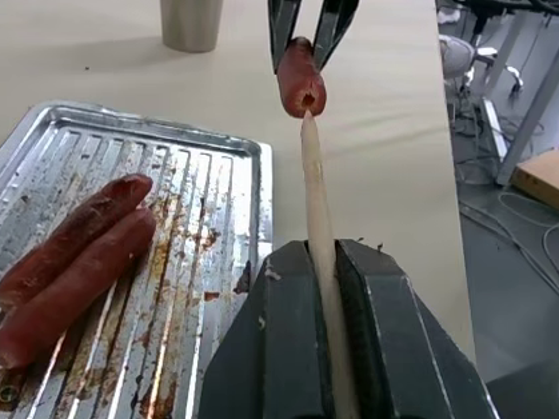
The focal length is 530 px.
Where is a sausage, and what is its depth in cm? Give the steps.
Location: (31, 331)
Endpoints: (61, 272), (89, 305)
Span in pixels = √((89 - 61)² + (305 - 272)²) = 43 px
Physical span ≈ 1.6 cm
Distance from the camera = focal length · physical span / span in pixels = 530 · 1.6 / 43 = 19.7 cm
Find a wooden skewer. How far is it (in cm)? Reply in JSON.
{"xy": [320, 240], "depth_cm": 9.6}
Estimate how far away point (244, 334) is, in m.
0.069
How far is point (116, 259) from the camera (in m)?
0.214
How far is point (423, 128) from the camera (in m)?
0.397
